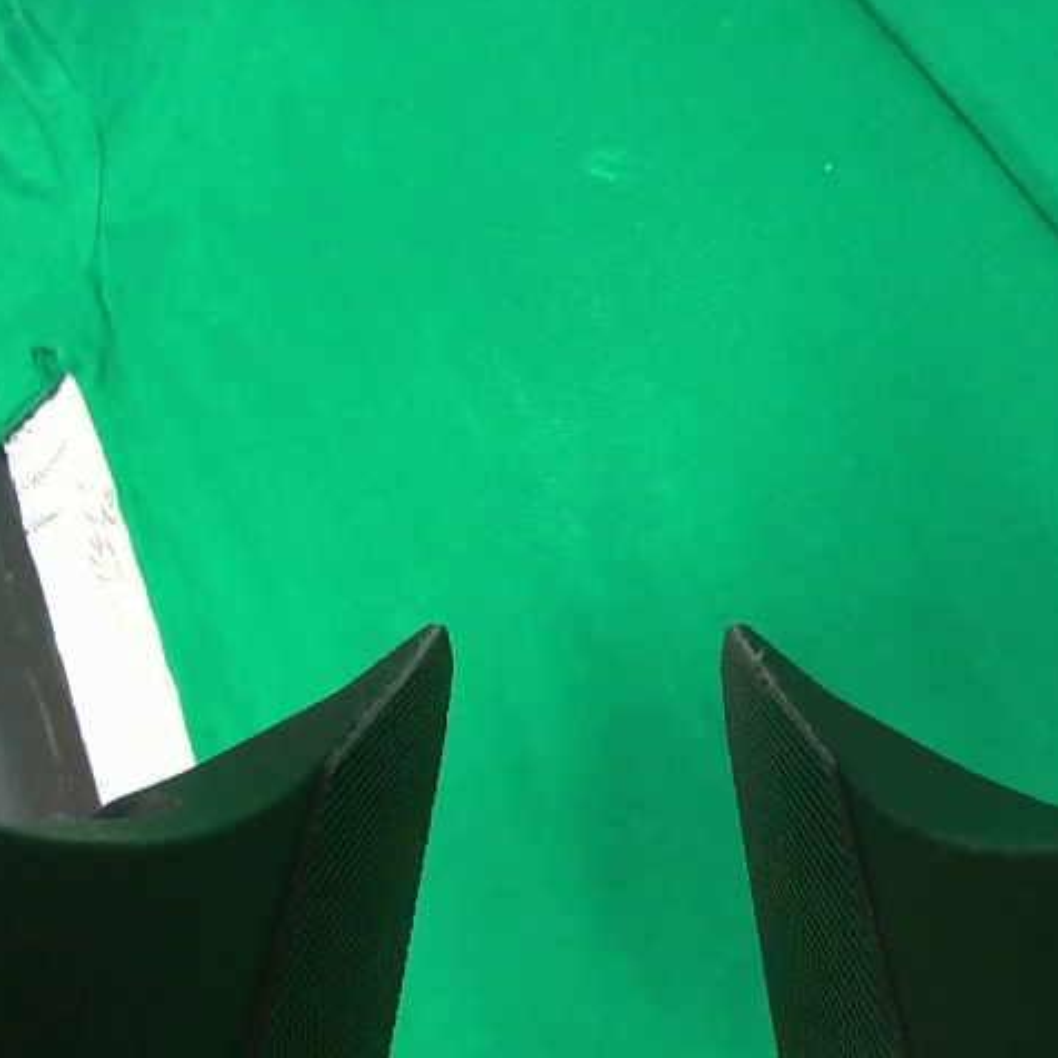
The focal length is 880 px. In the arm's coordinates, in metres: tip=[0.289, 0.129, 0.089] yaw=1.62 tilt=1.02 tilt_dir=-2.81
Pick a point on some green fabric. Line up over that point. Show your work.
Green fabric: pixel (583, 330)
Where the gripper would land: (713, 636)
Offset right in the picture ≈ -0.035 m
Offset up in the picture ≈ 0.083 m
Picture right, in the arm's axes = (cos(yaw), sin(yaw)) = (cos(1.62), sin(1.62)) = (-0.049, 0.999)
Picture up, in the arm's axes = (-sin(yaw), cos(yaw)) = (-0.999, -0.049)
Move = offset right × picture right + offset up × picture up = -0.035 × (-0.049, 0.999) + 0.083 × (-0.999, -0.049) = (-0.081, -0.039) m
New position = tip + move = (0.289, 0.129) + (-0.081, -0.039) = (0.208, 0.090) m
Distance to move = √((-0.081)² + (-0.039)²) = 0.090 m
Already lined up (within 0.02 m)? 0.090 ≥ 0.02, so no
